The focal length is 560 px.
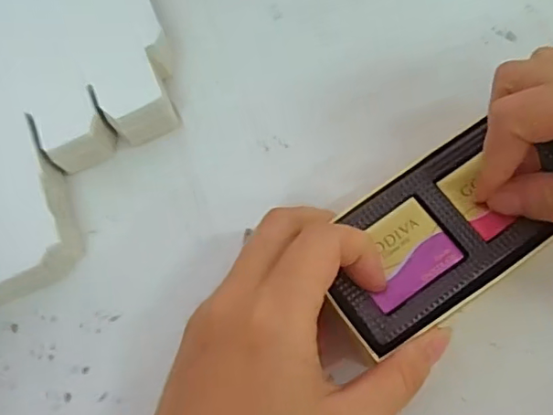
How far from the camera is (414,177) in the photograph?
229 millimetres

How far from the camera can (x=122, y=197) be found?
26.7cm

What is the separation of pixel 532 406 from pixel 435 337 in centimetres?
5.4

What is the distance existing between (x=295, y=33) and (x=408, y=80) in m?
0.064

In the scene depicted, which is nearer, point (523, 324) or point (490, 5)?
point (523, 324)

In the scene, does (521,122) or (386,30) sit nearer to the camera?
(521,122)

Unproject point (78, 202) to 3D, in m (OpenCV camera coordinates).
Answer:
(-0.090, -0.003, 0.267)

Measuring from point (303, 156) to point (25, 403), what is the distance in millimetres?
160

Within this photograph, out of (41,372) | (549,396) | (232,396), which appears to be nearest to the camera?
(232,396)

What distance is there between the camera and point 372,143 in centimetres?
27.3

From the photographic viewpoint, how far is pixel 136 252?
0.853ft

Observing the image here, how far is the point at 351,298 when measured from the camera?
0.212 m

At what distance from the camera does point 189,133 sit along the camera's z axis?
27.7 centimetres

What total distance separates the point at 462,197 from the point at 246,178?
3.93 inches

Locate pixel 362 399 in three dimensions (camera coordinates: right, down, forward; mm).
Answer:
(30, 65, 191)

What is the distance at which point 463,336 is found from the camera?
0.227m

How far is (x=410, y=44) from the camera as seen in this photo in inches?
11.35

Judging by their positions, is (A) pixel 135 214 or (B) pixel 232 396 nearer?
(B) pixel 232 396

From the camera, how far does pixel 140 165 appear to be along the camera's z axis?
272 millimetres

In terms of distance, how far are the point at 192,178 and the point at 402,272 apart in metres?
0.111

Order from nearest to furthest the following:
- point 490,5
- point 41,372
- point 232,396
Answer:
point 232,396, point 41,372, point 490,5

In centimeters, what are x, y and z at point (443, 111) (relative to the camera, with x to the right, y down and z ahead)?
(8.3, -4.7, 27.3)

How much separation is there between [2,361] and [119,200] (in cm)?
8.3
